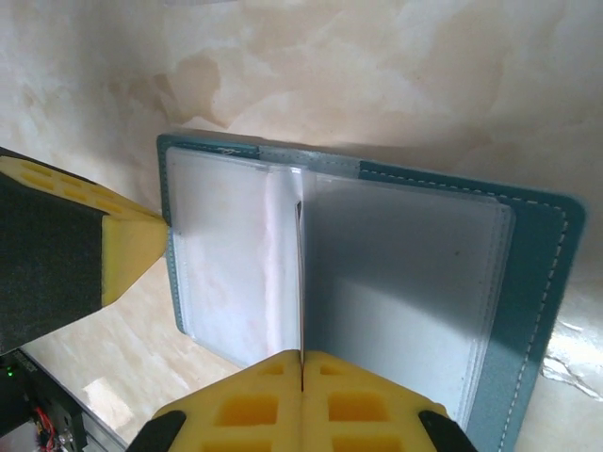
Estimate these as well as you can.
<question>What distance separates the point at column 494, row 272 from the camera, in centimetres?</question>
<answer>10.0 centimetres</answer>
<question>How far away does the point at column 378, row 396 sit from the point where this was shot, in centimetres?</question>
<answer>6.9 centimetres</answer>
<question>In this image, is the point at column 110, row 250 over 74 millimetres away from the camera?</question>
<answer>yes</answer>
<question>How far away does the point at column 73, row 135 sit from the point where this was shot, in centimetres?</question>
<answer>21.1 centimetres</answer>
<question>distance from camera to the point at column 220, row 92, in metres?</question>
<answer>0.143 metres</answer>
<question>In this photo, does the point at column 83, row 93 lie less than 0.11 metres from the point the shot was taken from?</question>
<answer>no</answer>
